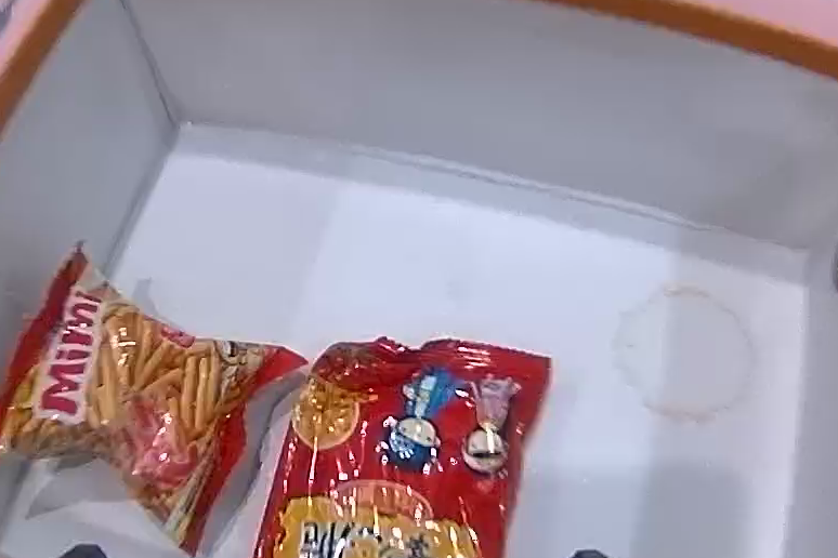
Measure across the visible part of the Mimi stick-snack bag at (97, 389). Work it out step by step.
True size: about 8.6 cm
Endpoints: (15, 352), (244, 457)
Size in the image = sqrt((244 - 15)^2 + (457 - 352)^2) = 252 px
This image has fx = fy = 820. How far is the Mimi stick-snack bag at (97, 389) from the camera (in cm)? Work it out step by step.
Distance = focal length * true size / size in the image = 820 * 8.6 / 252 = 28.0 cm
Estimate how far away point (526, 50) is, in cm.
25.7
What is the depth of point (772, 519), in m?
0.263
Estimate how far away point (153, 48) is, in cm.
31.0
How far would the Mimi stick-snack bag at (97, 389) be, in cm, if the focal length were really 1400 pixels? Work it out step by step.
Distance = focal length * true size / size in the image = 1400 * 8.6 / 252 = 47.8 cm
